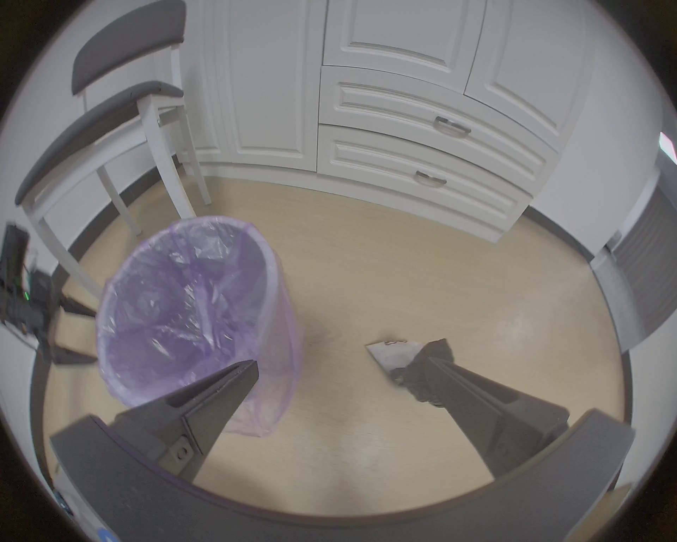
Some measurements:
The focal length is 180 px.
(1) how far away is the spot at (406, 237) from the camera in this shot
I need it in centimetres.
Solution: 58.8 centimetres
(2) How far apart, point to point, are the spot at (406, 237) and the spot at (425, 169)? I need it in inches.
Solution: 9.3 inches
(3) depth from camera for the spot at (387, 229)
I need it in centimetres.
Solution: 60.2 centimetres
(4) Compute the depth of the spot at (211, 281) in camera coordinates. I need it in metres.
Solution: 0.229 metres
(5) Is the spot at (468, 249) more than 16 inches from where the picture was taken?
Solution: yes
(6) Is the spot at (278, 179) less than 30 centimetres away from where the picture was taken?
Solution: no
